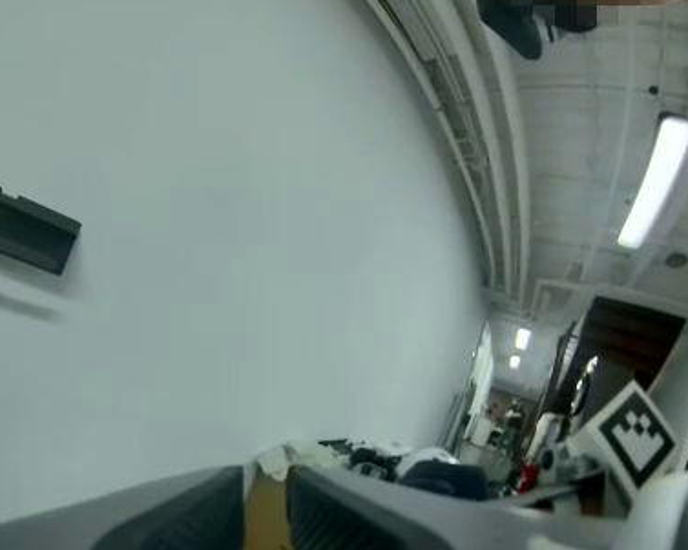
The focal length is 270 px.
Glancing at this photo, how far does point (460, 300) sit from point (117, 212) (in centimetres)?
259.3

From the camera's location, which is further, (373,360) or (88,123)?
(373,360)

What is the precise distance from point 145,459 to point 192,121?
85.9 cm

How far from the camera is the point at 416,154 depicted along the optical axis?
1.543 metres

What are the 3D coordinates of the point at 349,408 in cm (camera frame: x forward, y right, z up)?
(119.4, 4.8, -61.0)

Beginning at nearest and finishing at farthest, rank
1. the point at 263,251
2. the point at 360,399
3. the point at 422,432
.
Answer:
the point at 263,251 < the point at 360,399 < the point at 422,432

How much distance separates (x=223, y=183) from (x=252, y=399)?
24.56 inches

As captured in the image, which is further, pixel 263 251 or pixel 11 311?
pixel 263 251

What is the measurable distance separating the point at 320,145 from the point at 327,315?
1.917 ft

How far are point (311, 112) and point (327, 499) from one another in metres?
1.011

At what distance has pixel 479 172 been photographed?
223.3 cm

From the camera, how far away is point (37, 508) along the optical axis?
21.9 centimetres

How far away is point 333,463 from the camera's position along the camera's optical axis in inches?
33.96

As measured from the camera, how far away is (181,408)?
0.554 metres

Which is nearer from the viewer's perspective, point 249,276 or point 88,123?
point 88,123

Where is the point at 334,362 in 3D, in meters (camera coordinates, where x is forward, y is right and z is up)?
(1.060, -0.027, -0.344)

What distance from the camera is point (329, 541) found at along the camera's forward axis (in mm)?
67

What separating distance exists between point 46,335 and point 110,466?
14.42 inches

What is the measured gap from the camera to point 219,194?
0.632 metres

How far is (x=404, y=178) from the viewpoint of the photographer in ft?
4.653

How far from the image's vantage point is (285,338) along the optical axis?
2.747 ft

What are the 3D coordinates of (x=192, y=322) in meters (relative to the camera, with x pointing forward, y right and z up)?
(0.583, -0.360, -0.106)

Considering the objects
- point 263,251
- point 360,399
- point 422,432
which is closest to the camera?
point 263,251
